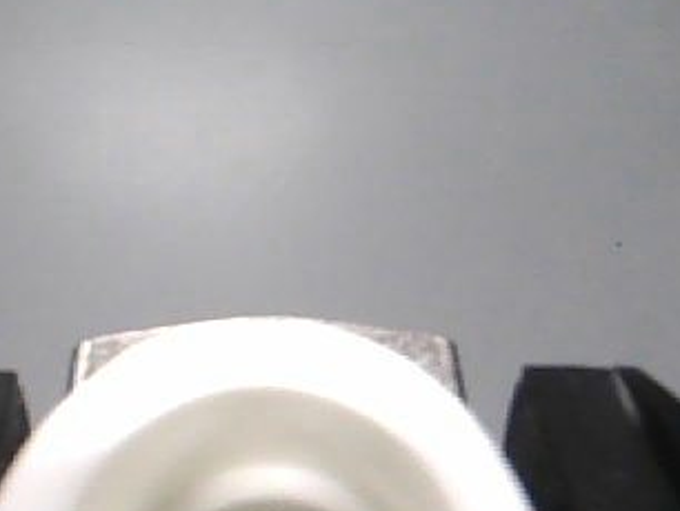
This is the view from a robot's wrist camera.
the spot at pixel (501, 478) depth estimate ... 9.5 centimeters
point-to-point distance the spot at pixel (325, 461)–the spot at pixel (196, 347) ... 1.6 centimeters
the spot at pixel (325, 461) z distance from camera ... 10.5 centimeters
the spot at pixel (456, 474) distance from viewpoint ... 9.5 centimeters
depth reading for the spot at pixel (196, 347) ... 10.3 centimeters
